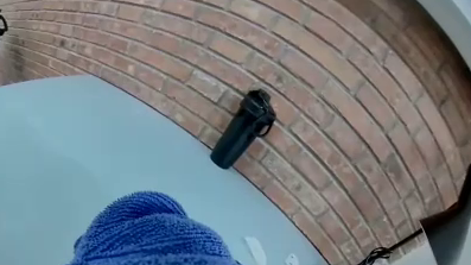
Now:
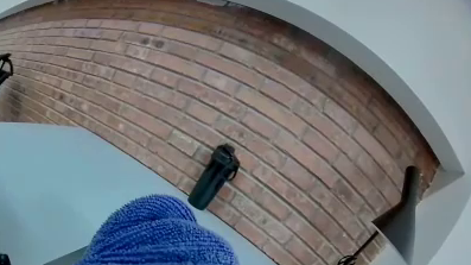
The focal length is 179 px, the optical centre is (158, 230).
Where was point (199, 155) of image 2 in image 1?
[226, 101]
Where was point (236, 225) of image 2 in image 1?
[265, 188]
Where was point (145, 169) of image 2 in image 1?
[161, 118]
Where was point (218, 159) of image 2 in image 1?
[249, 110]
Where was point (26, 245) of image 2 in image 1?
[17, 243]
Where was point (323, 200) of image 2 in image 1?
[370, 174]
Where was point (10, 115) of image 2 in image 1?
[13, 71]
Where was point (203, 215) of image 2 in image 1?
[226, 175]
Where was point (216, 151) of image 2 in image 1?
[247, 98]
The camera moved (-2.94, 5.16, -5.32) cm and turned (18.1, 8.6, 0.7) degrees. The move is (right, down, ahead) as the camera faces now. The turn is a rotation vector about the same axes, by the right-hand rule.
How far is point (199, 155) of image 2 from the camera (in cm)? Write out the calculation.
Same point in image 1: (226, 101)
Lens distortion: too large to triangulate
Depth ≈ 56.9 cm
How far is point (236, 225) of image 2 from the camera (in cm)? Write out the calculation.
Same point in image 1: (265, 188)
Lens distortion: too large to triangulate
Depth ≈ 58.8 cm
